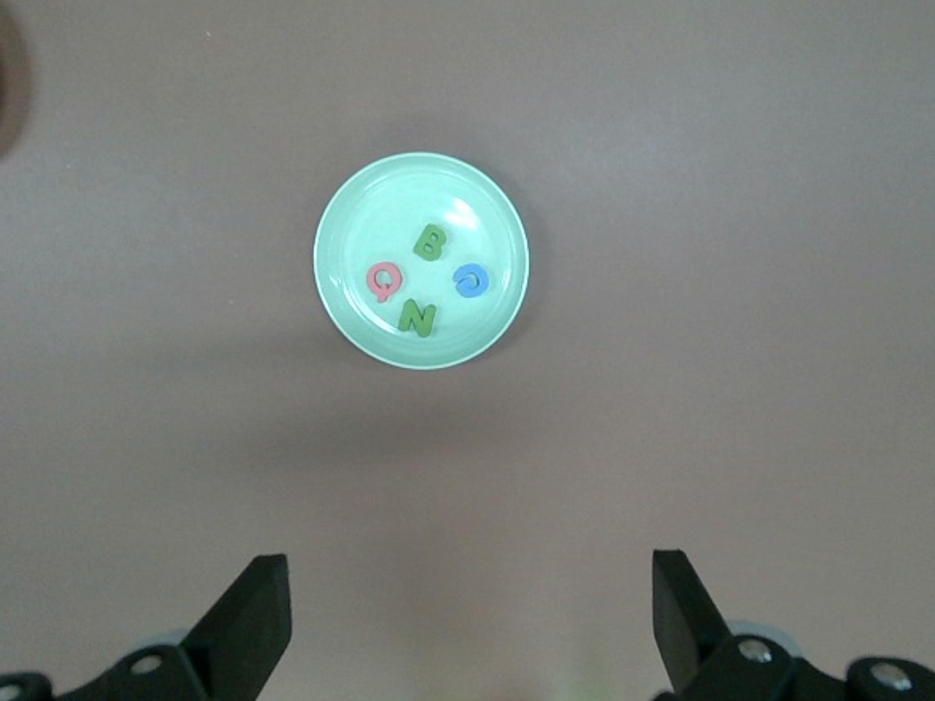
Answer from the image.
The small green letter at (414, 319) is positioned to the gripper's left.
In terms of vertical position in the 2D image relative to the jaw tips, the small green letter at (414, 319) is further up.
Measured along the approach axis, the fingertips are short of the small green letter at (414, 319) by 17.2 inches.
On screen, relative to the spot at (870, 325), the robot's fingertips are lower.
